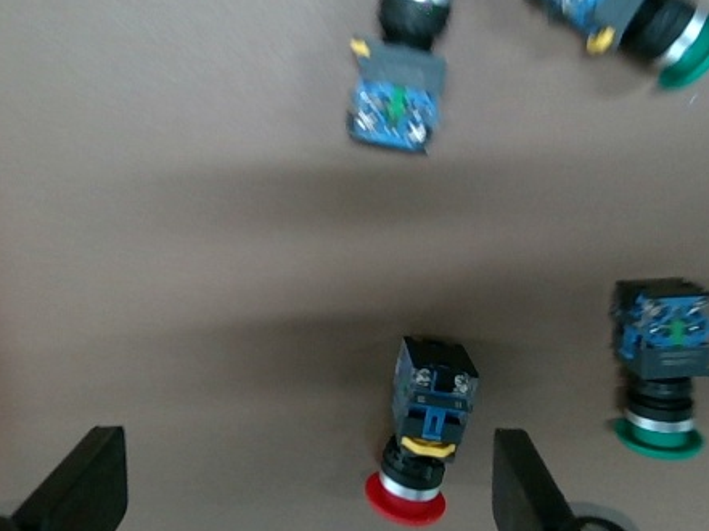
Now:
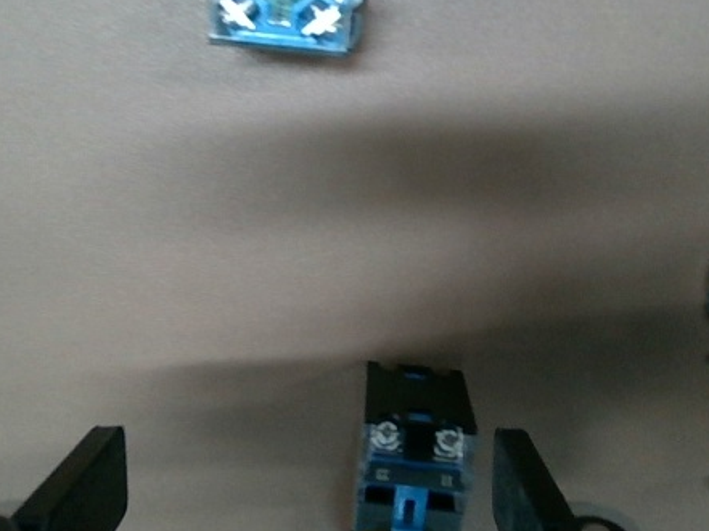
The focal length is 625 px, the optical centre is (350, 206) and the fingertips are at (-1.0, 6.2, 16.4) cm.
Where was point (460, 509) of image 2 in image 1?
[463, 424]
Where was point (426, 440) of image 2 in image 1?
[448, 381]
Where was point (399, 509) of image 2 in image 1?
[428, 422]
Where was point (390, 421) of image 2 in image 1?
[426, 368]
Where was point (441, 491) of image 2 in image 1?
[453, 411]
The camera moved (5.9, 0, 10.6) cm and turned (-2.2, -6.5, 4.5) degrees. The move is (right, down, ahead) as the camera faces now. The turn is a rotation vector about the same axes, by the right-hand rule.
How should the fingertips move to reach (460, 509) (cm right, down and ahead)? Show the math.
Same point in image 1: (463, 424)
Lens distortion: small
With the camera's turn undone = (463, 424) rotated by (2.2, 6.5, -4.5) degrees = (552, 391)
Shift in y = 391 - 509 = -118 px
Pixels from centre = 391 - 206 = 185 px
Depth = (focal length · move down - pixels from centre · move ahead) / shift = (625 · 0 - 185 · 10.6) / (-118) = (0 - 1961) / (-118) = -1961 / (-118) = 16.6 cm
Right of the camera = (x - centre x) · depth / focal length = (460 - 350) · 16.6 / 625 = 2.9 cm
Down from the camera = (y - centre y) · depth / focal length = (509 - 206) · 16.6 / 625 = 8.0 cm
From the fingertips = (right, down, depth) - fingertips = (2.9, 8.0, 16.6) - (-1.0, 6.2, 16.4) = (3.9, 1.8, 0.2) cm
Would closing now pinch that exact spot? no
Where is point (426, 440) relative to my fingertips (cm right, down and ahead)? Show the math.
Same point in image 1: (448, 381)
Lens distortion: small
With the camera's turn undone = (448, 381) rotated by (2.2, 6.5, -4.5) degrees = (534, 348)
Shift in x = 534 - 426 = 108 px
Pixels from centre = 534 - 350 = 184 px
Depth = (focal length · move right - pixels from centre · move ahead) / shift = (625 · 5.9 - 184 · 10.6) / 108 = (3687.5 - 1950.4) / 108 = 1737.1 / 108 = 16.1 cm
Right of the camera = (x - centre x) · depth / focal length = (426 - 350) · 16.1 / 625 = 2.0 cm
Down from the camera = (y - centre y) · depth / focal length = (440 - 206) · 16.1 / 625 = 6.0 cm
From the fingertips = (right, down, depth) - fingertips = (2.0, 6.0, 16.1) - (-1.0, 6.2, 16.4) = (3.0, -0.2, -0.3) cm
Would closing now pinch that exact spot? maybe
